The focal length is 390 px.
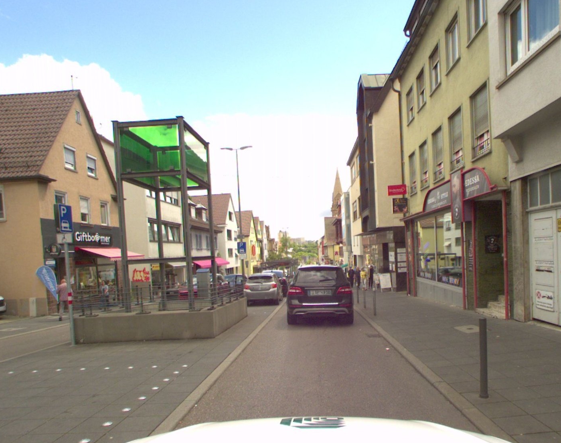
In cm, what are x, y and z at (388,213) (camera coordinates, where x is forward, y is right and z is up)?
(2167, 615, 38)

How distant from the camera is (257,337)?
885cm

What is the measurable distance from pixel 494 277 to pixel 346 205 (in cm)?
4096

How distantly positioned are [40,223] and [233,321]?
41.4 ft

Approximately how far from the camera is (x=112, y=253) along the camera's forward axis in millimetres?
22581

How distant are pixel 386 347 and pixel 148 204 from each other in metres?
27.0

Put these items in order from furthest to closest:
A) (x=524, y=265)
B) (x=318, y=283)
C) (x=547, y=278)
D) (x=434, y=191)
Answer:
(x=434, y=191), (x=318, y=283), (x=524, y=265), (x=547, y=278)

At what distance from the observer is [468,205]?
421 inches

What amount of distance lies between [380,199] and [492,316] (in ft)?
42.6

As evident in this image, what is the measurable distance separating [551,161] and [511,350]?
373 cm

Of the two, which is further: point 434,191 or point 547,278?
point 434,191

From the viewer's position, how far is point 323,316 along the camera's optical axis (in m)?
12.5

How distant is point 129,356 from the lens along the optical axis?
7.23 metres

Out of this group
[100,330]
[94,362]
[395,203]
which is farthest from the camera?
[395,203]

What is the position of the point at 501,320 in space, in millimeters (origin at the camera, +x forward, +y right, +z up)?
(8451, 5150, -2263)

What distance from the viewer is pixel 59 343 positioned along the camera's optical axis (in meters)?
9.87

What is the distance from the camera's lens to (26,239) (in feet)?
61.5

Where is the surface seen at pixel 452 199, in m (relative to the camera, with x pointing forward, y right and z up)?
(11.42, 5.18, 0.62)

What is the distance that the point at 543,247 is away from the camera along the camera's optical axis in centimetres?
765

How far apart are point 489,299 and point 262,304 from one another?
10185mm

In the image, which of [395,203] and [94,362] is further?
[395,203]

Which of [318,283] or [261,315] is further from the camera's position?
[261,315]

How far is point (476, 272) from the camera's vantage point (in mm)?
10483
